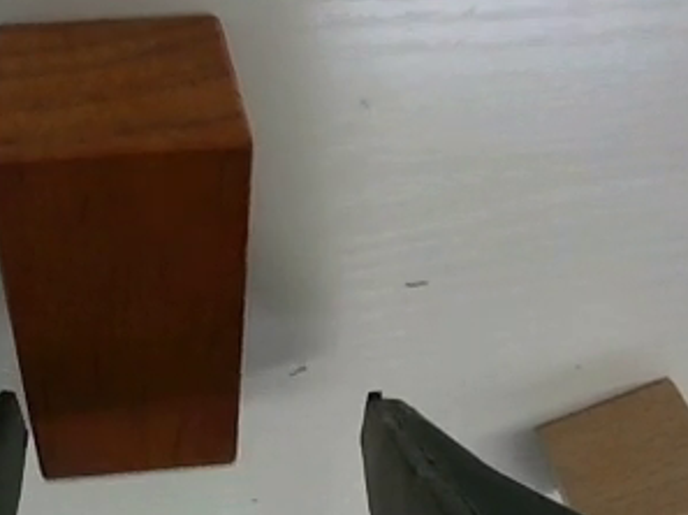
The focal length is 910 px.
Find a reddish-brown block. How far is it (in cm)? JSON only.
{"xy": [114, 119], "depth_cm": 9.9}
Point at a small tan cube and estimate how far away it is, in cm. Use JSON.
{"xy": [640, 467], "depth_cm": 17.9}
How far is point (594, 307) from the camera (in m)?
0.17
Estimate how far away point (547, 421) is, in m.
0.19
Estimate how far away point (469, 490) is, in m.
0.10
